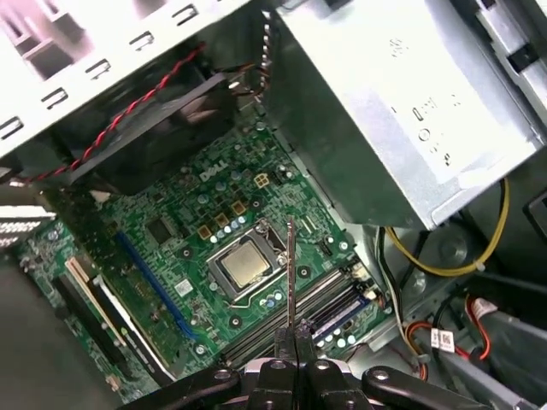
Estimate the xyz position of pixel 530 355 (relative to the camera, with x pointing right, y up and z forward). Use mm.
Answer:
(185, -105, 240)

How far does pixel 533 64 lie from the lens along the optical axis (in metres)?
0.17

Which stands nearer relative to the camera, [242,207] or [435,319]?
[435,319]

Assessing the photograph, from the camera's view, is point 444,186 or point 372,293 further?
point 372,293

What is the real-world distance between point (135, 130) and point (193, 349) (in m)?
0.21

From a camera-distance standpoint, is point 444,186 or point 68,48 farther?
point 68,48

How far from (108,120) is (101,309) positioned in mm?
141

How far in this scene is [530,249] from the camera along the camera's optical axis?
10.38 inches

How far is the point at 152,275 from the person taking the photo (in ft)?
0.96

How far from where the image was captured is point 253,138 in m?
0.31

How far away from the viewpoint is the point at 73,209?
0.25 meters

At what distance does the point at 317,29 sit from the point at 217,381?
16.1cm

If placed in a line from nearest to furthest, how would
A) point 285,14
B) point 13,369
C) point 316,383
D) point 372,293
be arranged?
1. point 316,383
2. point 285,14
3. point 13,369
4. point 372,293

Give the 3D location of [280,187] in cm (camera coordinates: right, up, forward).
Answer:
(0.8, 2.0, 30.8)

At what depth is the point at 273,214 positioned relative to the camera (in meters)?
0.31

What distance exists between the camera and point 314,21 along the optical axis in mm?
167

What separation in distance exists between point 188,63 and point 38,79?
0.19 m

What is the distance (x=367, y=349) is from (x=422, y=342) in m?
0.06

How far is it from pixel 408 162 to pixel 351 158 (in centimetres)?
4.0

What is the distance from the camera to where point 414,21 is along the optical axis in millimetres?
171

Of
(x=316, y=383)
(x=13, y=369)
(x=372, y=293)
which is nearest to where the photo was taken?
(x=316, y=383)

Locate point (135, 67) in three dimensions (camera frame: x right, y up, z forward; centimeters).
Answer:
(-5.9, 6.1, 14.5)

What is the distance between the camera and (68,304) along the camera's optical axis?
11.20 inches
